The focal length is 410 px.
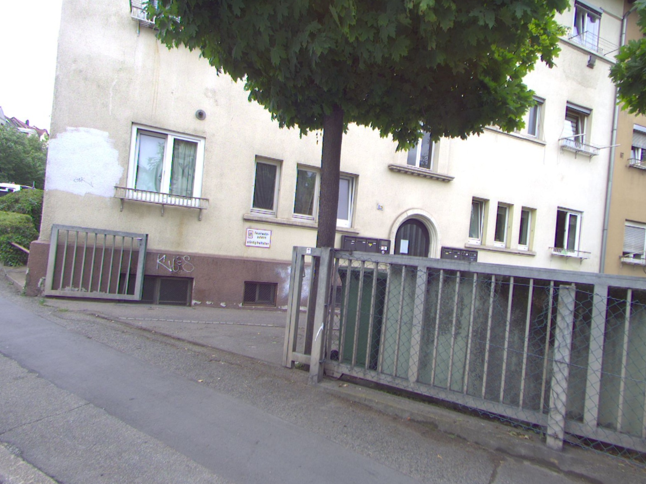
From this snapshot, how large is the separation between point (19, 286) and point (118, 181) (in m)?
2.21

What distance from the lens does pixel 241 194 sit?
8010mm

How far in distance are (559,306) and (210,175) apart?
6.45 meters

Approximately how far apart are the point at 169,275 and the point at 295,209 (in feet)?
8.93

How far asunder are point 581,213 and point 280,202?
29.9ft

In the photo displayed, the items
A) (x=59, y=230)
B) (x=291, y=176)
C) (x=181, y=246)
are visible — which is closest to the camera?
(x=59, y=230)

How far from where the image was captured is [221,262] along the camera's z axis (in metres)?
7.80

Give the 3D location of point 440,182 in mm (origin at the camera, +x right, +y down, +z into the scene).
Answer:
(2844, -1370, 9650)

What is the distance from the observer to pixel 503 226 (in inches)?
424

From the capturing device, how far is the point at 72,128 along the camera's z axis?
7.03 metres

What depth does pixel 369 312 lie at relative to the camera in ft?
12.8

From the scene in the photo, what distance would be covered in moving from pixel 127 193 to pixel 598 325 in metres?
7.17

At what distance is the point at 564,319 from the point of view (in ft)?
8.77

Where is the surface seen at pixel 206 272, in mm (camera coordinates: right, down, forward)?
(-2130, 546, 7664)

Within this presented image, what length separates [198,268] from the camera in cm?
763

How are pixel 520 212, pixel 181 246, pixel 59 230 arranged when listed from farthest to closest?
pixel 520 212 → pixel 181 246 → pixel 59 230

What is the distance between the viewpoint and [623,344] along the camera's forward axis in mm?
2641

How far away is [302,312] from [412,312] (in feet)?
16.3

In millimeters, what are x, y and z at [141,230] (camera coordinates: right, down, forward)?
(-3172, -190, 7403)

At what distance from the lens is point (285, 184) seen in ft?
27.2

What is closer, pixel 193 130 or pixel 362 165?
pixel 193 130

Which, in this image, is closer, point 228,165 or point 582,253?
point 228,165

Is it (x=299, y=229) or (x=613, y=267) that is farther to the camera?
(x=613, y=267)
